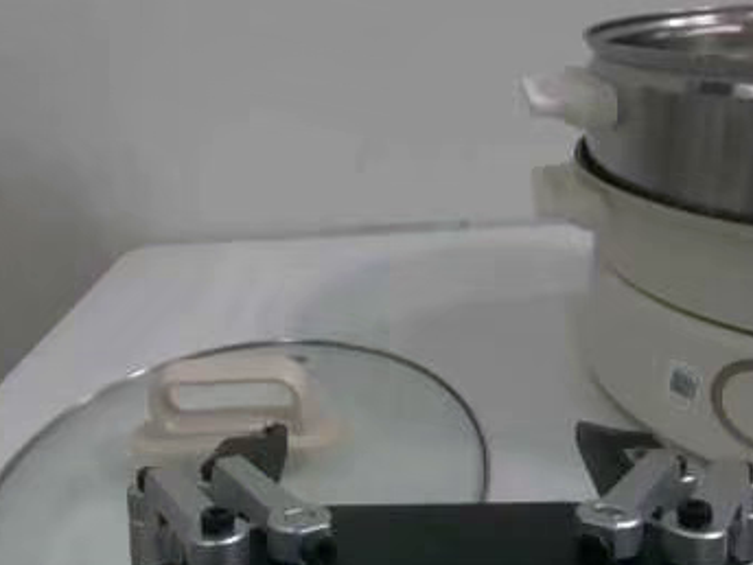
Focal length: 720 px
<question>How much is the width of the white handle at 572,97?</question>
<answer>4.8 cm</answer>
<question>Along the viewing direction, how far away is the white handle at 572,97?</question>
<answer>38.6 cm</answer>
